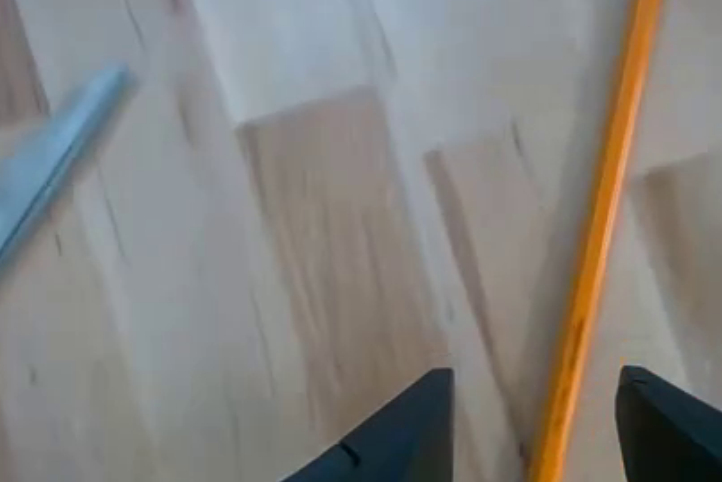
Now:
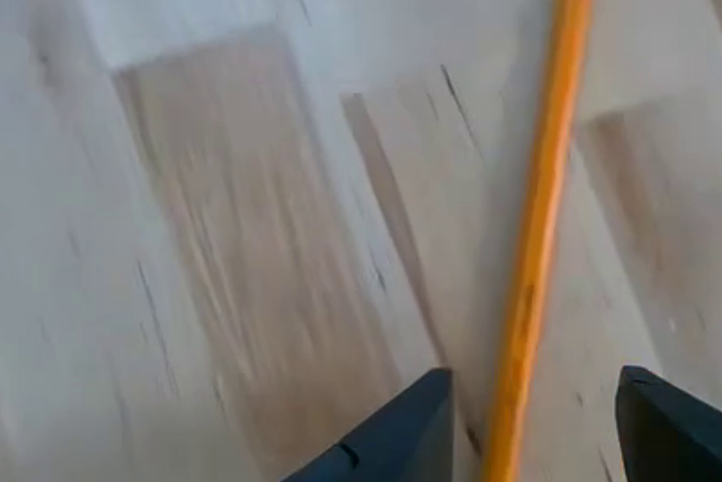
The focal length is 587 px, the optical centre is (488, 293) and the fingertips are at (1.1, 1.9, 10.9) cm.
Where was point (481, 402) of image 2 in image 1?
[531, 422]
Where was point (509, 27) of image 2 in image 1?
[573, 88]
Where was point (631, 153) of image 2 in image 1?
[678, 206]
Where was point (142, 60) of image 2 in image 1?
[261, 116]
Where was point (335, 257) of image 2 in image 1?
[412, 287]
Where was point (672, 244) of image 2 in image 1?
[712, 290]
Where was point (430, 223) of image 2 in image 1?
[495, 262]
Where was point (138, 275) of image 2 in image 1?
[249, 294]
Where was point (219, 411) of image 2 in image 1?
[308, 409]
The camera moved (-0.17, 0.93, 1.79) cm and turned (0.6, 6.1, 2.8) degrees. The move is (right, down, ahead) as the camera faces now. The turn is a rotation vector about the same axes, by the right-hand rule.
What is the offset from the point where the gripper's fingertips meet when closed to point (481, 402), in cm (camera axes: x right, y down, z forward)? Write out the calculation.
In image 1: (531, 422)
Lens distortion: small
Corrected for the turn = (531, 422) rotated by (-0.6, -6.1, -2.8) degrees = (475, 427)
Parallax in y = 427 - 402 = 25 px
Pixels from centre = 427 - 293 = 134 px
Depth = (focal length × move down - pixels from centre × move ahead) / parallax = (587 × 0.93 - 134 × 1.79) / 25 = (545.91 - 239.86) / 25 = 306.05 / 25 = 12.2 cm
Right of the camera = (x - centre x) × depth / focal length = (481 - 488) × 12.2 / 587 = -0.1 cm
Down from the camera = (y - centre y) × depth / focal length = (402 - 293) × 12.2 / 587 = 2.3 cm
Offset = (right, down, depth) - fingertips = (-0.1, 2.3, 12.2) - (1.1, 1.9, 10.9) = (-1.2, 0.4, 1.3) cm
Between the fingers? maybe
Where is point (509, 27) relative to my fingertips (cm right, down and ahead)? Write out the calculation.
In image 1: (573, 88)
Lens distortion: small
Corrected for the turn = (573, 88) rotated by (-0.6, -6.1, -2.8) degrees = (500, 94)
Parallax in y = 94 - 27 = 67 px
Pixels from centre = 94 - 293 = -199 px
Depth = (focal length × move down - pixels from centre × move ahead) / parallax = (587 × 0.93 - (-199) × 1.79) / 67 = (545.91 - (-356.21)) / 67 = 902.12 / 67 = 13.5 cm
Right of the camera = (x - centre x) × depth / focal length = (509 - 488) × 13.5 / 587 = 0.5 cm
Down from the camera = (y - centre y) × depth / focal length = (27 - 293) × 13.5 / 587 = -6.1 cm
Offset = (right, down, depth) - fingertips = (0.5, -6.1, 13.5) - (1.1, 1.9, 10.9) = (-0.6, -8.0, 2.6) cm
Between the fingers? no
